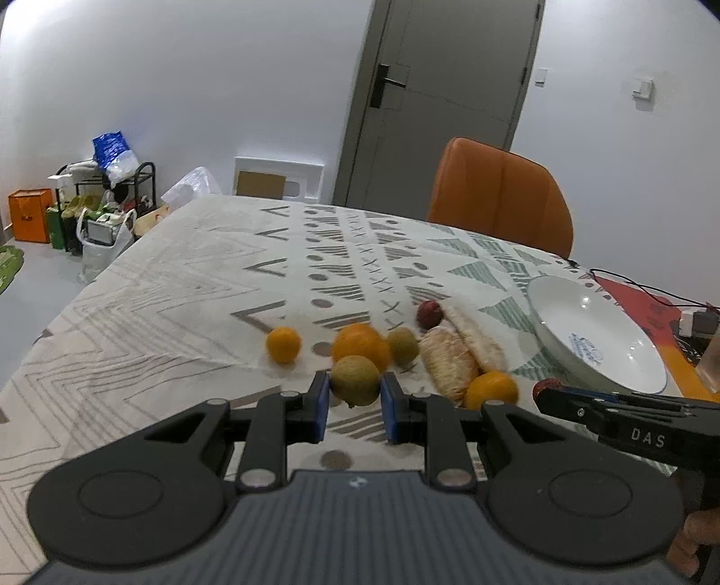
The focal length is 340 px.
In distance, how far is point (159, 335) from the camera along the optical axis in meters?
0.221

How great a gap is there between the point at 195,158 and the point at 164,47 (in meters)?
0.679

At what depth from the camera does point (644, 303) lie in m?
0.546

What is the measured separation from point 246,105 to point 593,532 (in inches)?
70.42

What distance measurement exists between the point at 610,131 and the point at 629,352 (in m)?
1.108

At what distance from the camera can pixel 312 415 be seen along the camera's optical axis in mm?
97

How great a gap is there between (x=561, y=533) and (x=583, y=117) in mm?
1579

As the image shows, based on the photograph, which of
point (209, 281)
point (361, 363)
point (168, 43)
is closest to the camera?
point (361, 363)

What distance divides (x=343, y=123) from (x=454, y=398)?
1.593 meters

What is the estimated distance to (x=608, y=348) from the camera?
0.331 m

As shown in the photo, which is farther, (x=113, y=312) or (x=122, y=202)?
(x=122, y=202)

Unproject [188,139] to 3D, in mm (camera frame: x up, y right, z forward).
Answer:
(840, -881, 1441)

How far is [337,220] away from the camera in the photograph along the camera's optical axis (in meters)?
0.476

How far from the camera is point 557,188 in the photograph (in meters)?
0.810

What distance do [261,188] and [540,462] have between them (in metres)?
1.729

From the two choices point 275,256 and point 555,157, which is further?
point 555,157

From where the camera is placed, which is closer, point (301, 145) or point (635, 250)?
point (635, 250)

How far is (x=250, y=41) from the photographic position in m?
1.201

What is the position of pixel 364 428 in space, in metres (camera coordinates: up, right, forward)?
(-0.081, 0.005, 0.202)

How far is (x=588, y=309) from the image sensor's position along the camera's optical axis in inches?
14.54

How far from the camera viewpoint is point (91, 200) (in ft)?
4.585

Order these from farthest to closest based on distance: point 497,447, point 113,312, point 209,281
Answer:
point 209,281 > point 113,312 > point 497,447

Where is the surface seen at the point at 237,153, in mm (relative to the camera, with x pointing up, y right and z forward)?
(756, -612, 1523)
